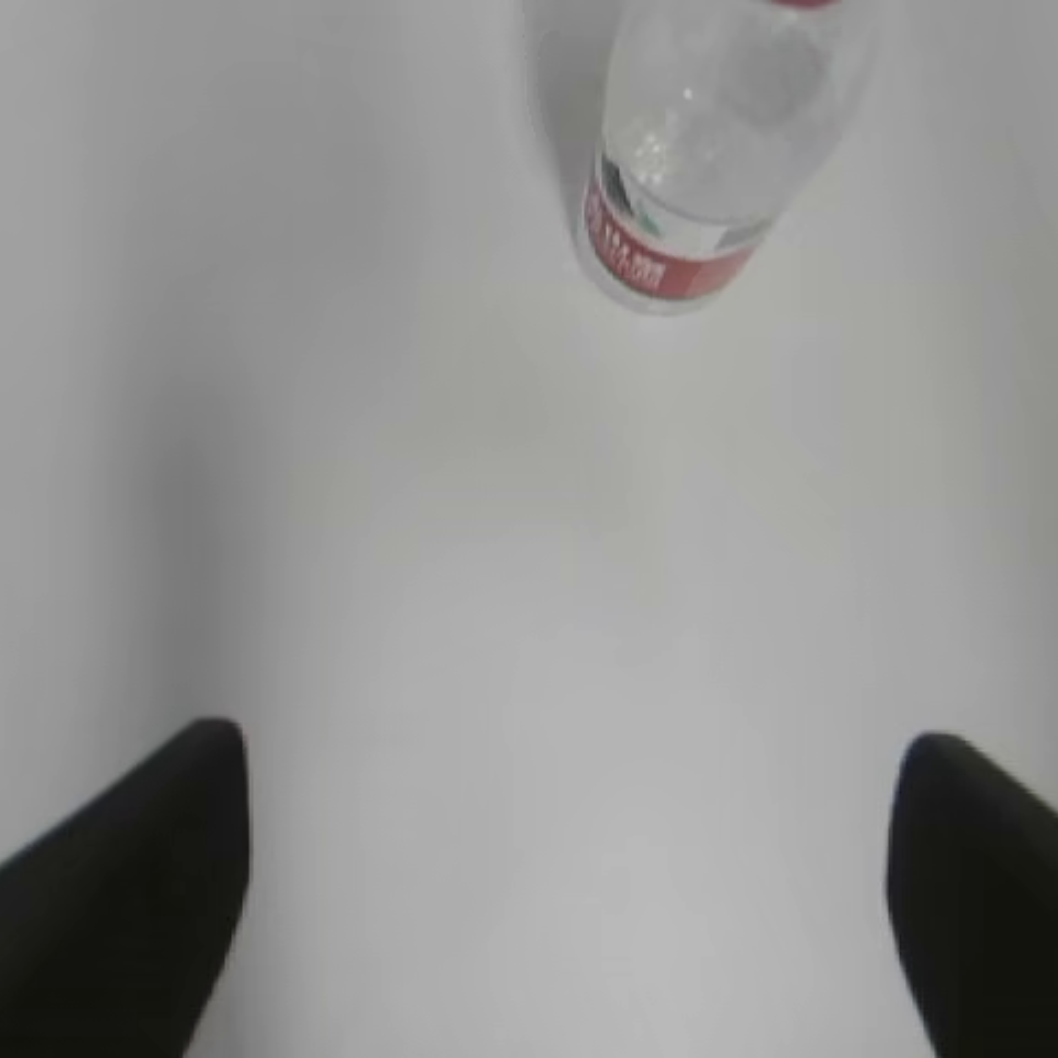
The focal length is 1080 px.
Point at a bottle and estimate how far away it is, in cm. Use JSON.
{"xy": [702, 168], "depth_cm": 28.0}
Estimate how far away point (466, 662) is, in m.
0.39
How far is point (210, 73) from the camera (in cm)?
41.1
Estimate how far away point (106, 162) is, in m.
0.41
